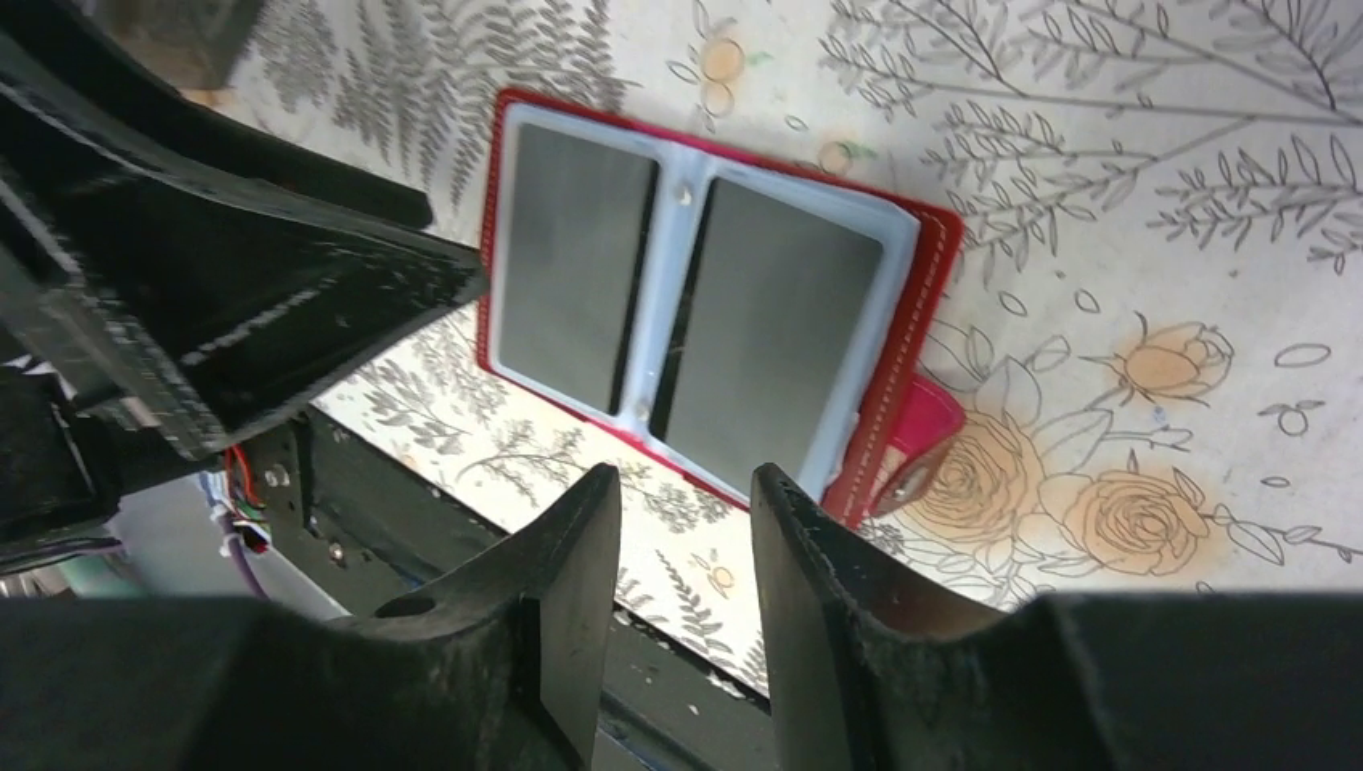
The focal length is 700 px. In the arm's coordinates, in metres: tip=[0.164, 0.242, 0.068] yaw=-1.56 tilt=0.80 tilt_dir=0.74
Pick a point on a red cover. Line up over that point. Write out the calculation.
Red cover: at (854, 490)
Going straight down, the gripper lands at: (800, 407)
Error right in the image ≈ 0.016 m
Error up in the image ≈ -0.023 m
Image right, in the arm's axes = (cos(yaw), sin(yaw)) = (cos(-1.56), sin(-1.56)) = (0.011, -1.000)
Image up, in the arm's axes = (-sin(yaw), cos(yaw)) = (1.000, 0.011)
Move = error right × image right + error up × image up = 0.016 × (0.011, -1.000) + (-0.023) × (1.000, 0.011) = (-0.023, -0.016) m
Target = tip + move = (0.164, 0.242) + (-0.023, -0.016) = (0.141, 0.226) m
Length of the move = √((-0.023)² + (-0.016)²) = 0.028 m
Lined up to begin with (within 0.02 m)? 0.028 ≥ 0.02, so no
